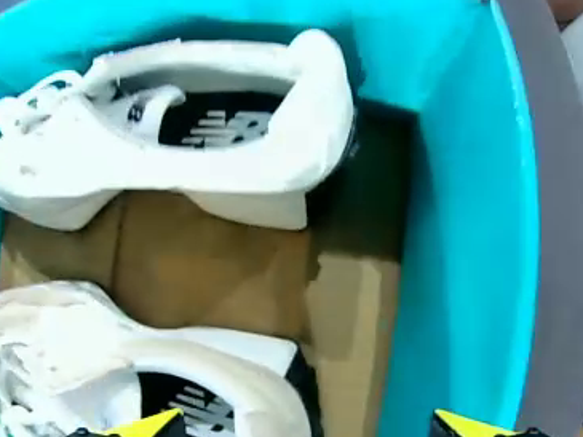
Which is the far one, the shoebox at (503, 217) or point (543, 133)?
point (543, 133)

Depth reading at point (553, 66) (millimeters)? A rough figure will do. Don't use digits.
two hundred ninety-five millimetres

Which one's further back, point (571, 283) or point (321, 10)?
point (571, 283)

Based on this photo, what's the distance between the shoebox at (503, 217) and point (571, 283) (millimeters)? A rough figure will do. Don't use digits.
two hundred twenty-four millimetres

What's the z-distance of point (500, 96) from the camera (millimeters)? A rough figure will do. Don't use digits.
one hundred twenty-one millimetres

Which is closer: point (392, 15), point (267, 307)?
point (392, 15)

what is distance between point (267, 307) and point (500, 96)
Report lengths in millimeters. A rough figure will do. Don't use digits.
one hundred eighty-eight millimetres

